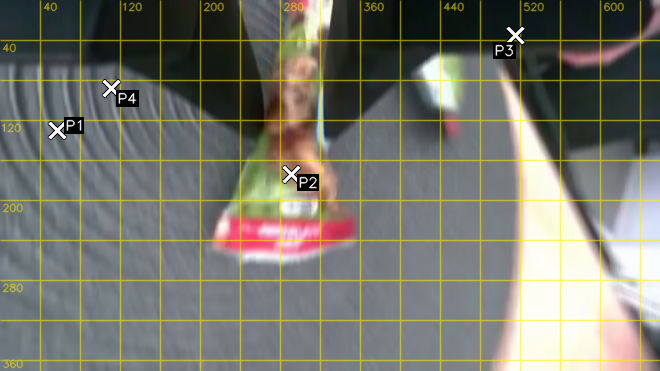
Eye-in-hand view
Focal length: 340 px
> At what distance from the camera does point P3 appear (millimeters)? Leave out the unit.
34
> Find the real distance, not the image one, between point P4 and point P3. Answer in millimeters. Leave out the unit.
101
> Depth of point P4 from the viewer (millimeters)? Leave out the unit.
94
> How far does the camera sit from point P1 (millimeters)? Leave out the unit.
86
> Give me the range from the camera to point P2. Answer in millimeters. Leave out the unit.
96
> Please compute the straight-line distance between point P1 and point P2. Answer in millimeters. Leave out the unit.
62
